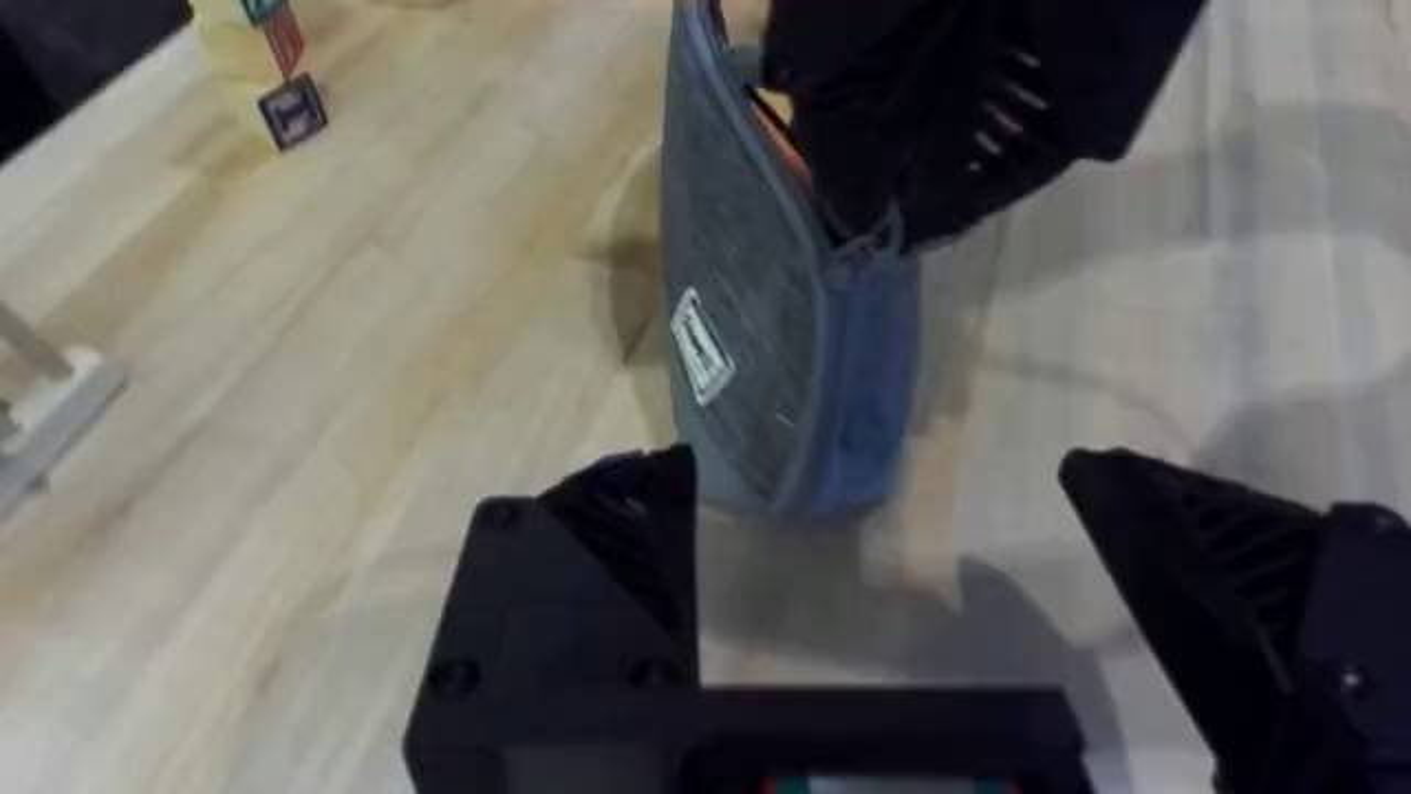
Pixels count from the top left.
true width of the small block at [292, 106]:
1 inch
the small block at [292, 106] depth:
15 inches
